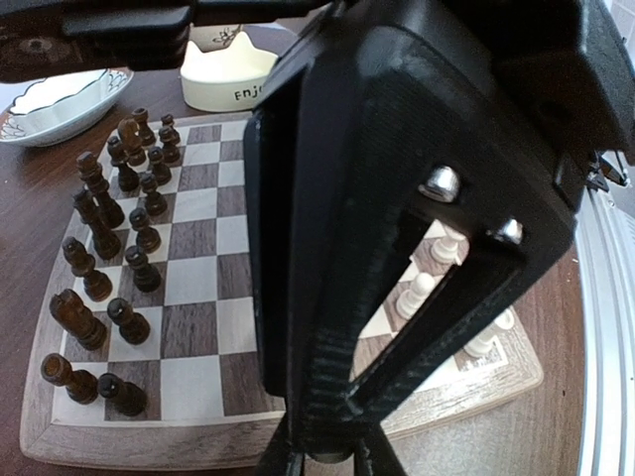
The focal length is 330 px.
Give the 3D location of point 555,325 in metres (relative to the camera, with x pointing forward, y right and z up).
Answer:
(0.206, 0.171, -0.059)

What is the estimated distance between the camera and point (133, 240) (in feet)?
0.613

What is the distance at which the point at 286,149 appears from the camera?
80 mm

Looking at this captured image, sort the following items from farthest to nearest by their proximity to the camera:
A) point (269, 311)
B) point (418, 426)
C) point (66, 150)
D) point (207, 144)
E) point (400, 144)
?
point (66, 150)
point (207, 144)
point (418, 426)
point (269, 311)
point (400, 144)

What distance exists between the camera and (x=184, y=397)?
5.24 inches

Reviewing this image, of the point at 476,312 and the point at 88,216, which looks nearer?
the point at 476,312

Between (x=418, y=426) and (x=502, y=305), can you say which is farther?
(x=418, y=426)

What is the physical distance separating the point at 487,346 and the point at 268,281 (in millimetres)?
130

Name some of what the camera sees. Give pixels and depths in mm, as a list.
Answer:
- board (149,434): 119 mm

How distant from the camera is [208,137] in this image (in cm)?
26.6

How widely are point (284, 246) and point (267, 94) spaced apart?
38 millimetres

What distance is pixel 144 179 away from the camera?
0.613 feet

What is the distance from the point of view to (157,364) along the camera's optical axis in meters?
0.141

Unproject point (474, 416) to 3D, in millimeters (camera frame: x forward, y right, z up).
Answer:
(162, 85, -97)

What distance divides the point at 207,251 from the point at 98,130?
0.274m

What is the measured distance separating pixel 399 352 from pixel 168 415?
11.6cm

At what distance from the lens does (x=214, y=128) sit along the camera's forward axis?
0.276 meters

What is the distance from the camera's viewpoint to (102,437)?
113mm
